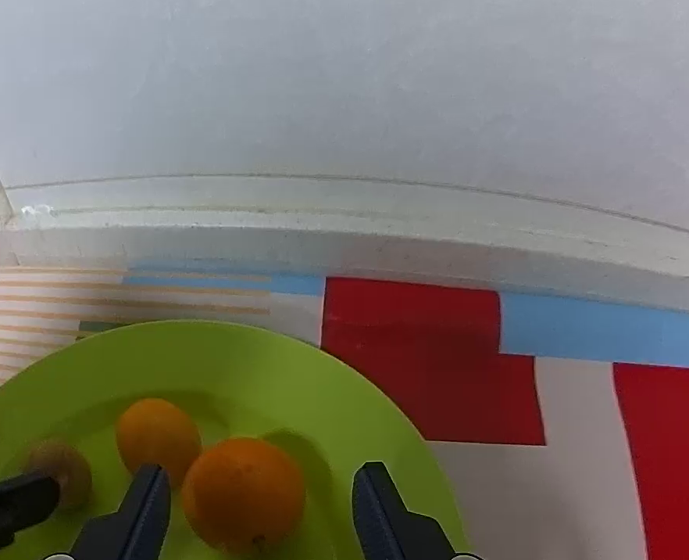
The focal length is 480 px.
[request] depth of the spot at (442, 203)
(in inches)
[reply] approx. 8.7 inches
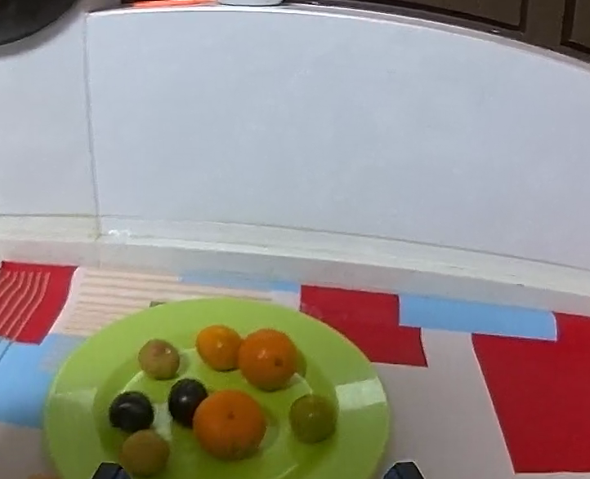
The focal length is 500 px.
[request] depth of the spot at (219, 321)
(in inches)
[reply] approx. 14.7 inches
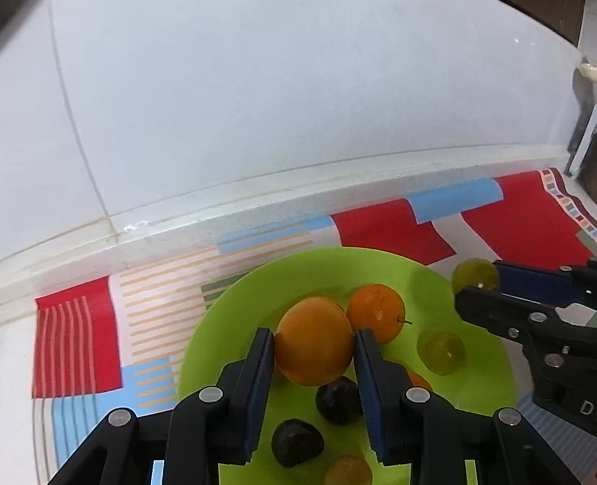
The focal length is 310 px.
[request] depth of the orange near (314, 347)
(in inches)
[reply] approx. 4.2 inches
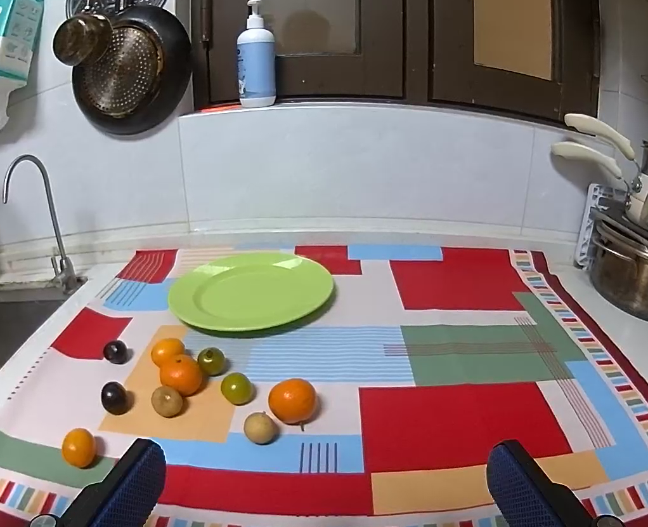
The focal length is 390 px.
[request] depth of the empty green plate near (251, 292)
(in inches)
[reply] approx. 20.4 inches
